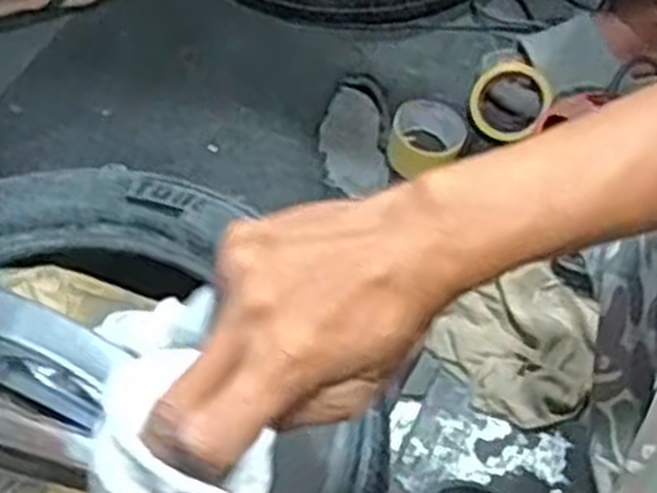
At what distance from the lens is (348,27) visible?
50.65 inches

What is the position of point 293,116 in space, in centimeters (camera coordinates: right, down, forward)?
(-4.2, -15.7, 119.8)

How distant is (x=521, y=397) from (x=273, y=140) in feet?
1.442

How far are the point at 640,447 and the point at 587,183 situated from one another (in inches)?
7.13

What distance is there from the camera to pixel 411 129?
3.753 ft

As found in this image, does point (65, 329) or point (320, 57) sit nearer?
point (65, 329)

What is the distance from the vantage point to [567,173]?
1.351 feet

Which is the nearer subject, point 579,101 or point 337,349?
point 337,349

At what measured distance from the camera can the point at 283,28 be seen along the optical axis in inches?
50.86

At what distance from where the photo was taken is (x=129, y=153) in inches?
45.37

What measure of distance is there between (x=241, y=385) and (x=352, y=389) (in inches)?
1.95

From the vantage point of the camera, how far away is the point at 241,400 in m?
0.372

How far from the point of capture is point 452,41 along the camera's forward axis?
1.273 meters

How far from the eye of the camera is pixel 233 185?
1.134 metres

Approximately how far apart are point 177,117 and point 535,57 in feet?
1.430

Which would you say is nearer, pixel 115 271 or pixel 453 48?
pixel 115 271

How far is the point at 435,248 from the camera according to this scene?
16.22 inches

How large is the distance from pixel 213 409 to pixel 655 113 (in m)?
0.222

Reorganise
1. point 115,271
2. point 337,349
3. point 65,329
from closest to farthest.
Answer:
point 337,349 → point 65,329 → point 115,271

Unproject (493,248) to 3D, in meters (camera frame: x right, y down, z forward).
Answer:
(0.069, 0.001, 0.412)

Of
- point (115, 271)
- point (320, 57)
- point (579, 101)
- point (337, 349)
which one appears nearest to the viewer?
point (337, 349)

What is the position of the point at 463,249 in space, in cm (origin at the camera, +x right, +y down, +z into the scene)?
(5.6, 0.1, 41.2)

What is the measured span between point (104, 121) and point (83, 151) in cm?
5.0
